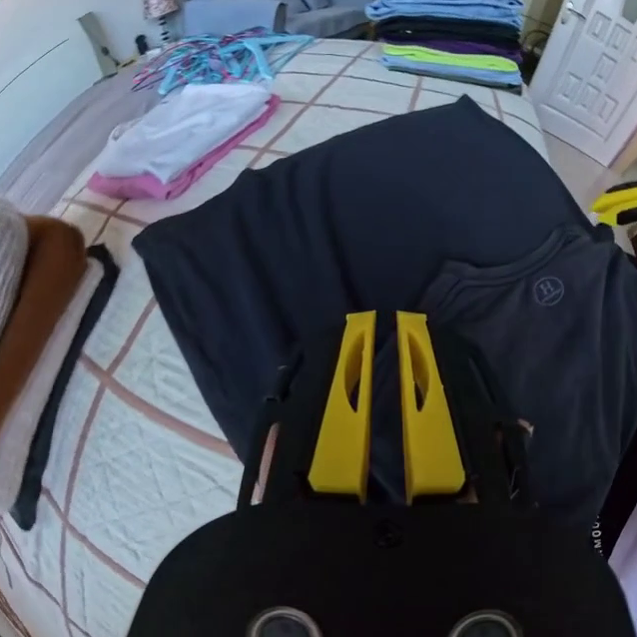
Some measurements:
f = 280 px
[request] From the camera, how far is the surface at (193, 203)?
[reply] 17.7 in
[request] How much farther off is the surface at (514, 124) than the surface at (208, 515)?
[reply] 10.6 in
[request] Could you check if the surface at (412, 175) is closer to the camera than 7 in?
[reply] No
[request] Give me the range from the camera to the surface at (516, 258).
[reply] 12.9 in
[request] What distance separates the surface at (244, 112) from the camera?
[reply] 18.8 in
[request] How far off is the surface at (580, 163) from whoever took this picture?
[reply] 64.1 in
